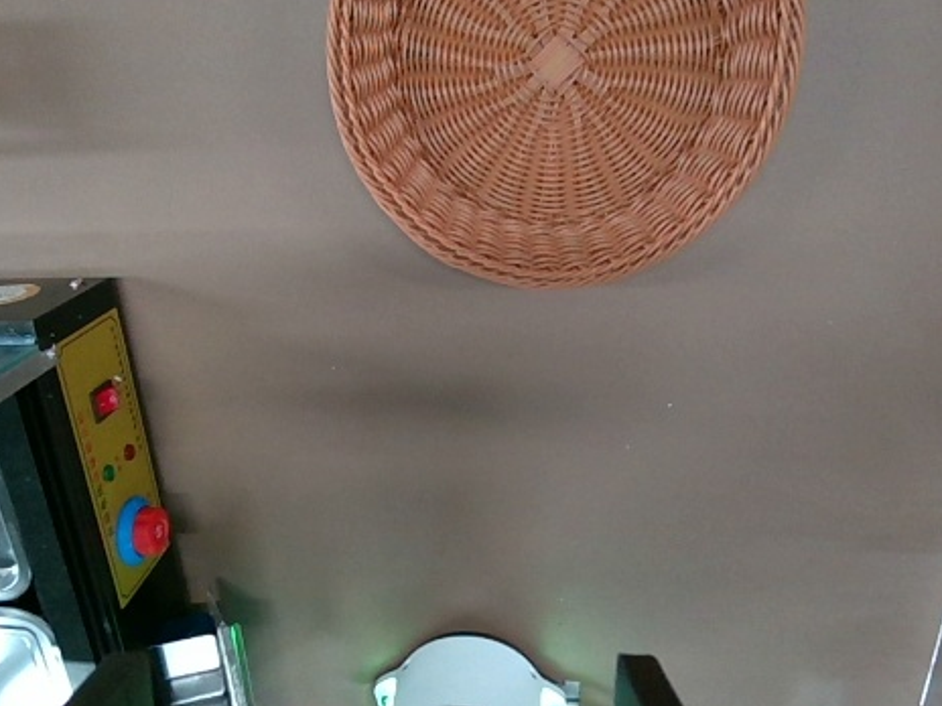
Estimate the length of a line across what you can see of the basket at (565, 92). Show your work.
Real size ≈ 29.1 cm
Edge pixels: (331, 101), (792, 101)
Size in the image = 792 - 331 = 461 px
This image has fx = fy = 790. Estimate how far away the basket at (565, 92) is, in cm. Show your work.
Depth = focal length * real size / size in the image = 790 * 29.1 / 461 = 49.9 cm
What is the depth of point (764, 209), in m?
0.562
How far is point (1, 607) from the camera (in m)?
0.647
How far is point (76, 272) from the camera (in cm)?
63.6
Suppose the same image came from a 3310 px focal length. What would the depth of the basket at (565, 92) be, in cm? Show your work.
Depth = focal length * real size / size in the image = 3310 * 29.1 / 461 = 208.9 cm
